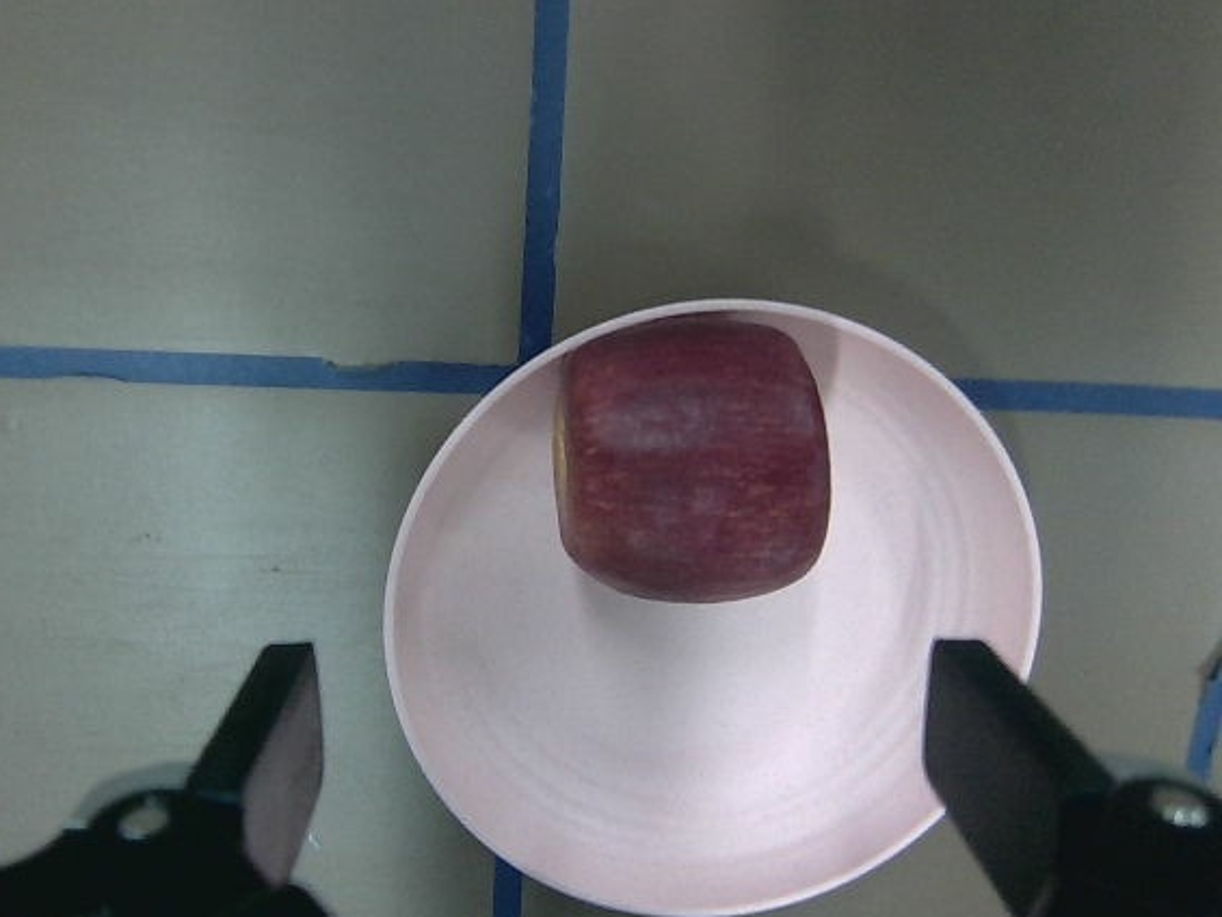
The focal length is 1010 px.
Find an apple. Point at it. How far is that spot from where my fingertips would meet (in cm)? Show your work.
Where the fingertips would meet: pixel (620, 672), depth ≈ 15.9 cm
Apple: pixel (693, 461), depth ≈ 23.3 cm
Forward = object depth − fingertip depth = 23.3 − 15.9 = 7.4 cm
Right of the fingertips ≈ 2.2 cm
Down from the fingertips ≈ -3.1 cm
Distance = √(forward² + right² + down²) = √(7.4² + 2.2² + (-3.1)²) = 8.3 cm
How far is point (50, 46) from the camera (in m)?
0.277
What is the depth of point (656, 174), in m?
0.294
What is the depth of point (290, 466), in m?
0.308
